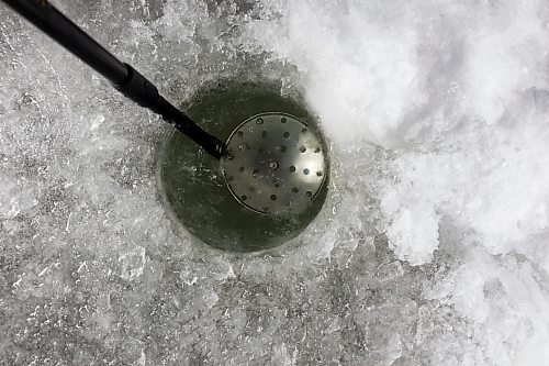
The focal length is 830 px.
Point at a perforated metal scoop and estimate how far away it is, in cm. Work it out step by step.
Position in the image: (275, 164)
Edges: (233, 132), (315, 196)
Size in the image = sqrt((315 - 233)^2 + (196 - 132)^2) = 104 px
Actual size ≈ 12.5 cm
Depth = focal length * actual size / size in the image = 830 * 12.5 / 104 = 99.8 cm
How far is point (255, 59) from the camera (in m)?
1.010
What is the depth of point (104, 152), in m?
1.001
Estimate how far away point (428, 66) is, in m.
0.983
